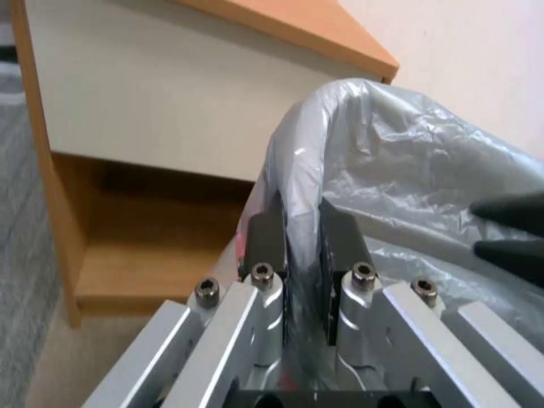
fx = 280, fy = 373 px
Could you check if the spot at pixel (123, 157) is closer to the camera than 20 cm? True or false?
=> false
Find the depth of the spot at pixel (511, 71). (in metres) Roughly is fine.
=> The spot at pixel (511, 71) sits about 0.84 m away.
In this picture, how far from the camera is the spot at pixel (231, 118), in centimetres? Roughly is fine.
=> Approximately 32 cm.
